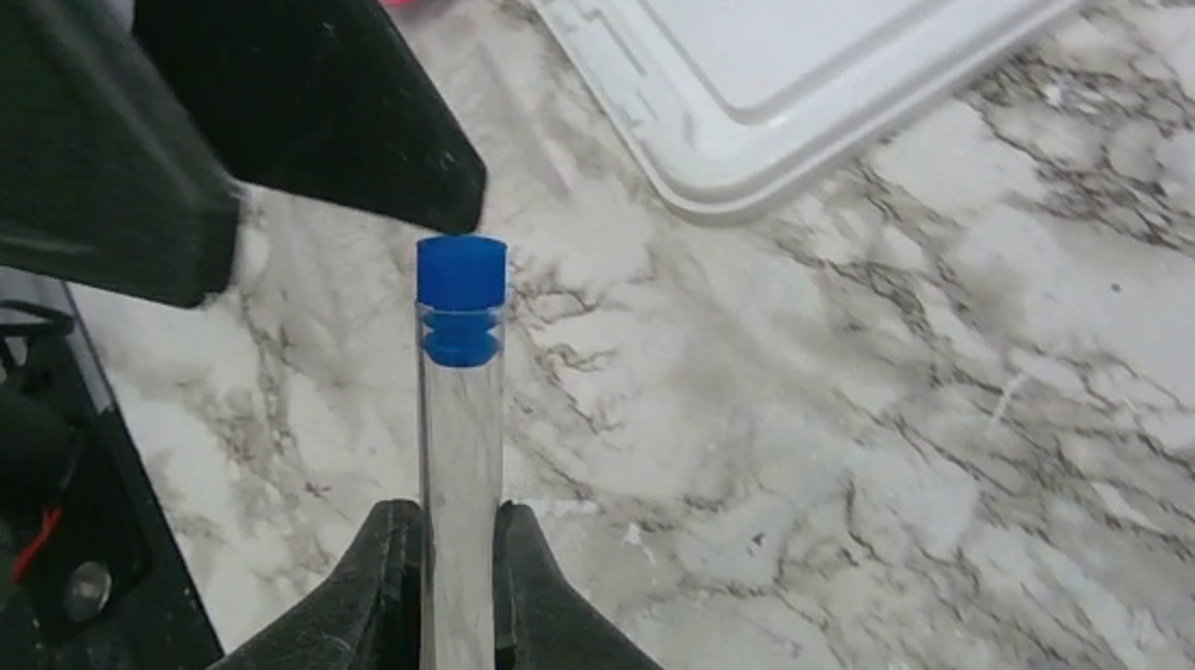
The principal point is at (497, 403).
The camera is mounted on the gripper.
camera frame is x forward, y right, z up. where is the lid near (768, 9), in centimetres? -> 38.9, 11.3, 16.5
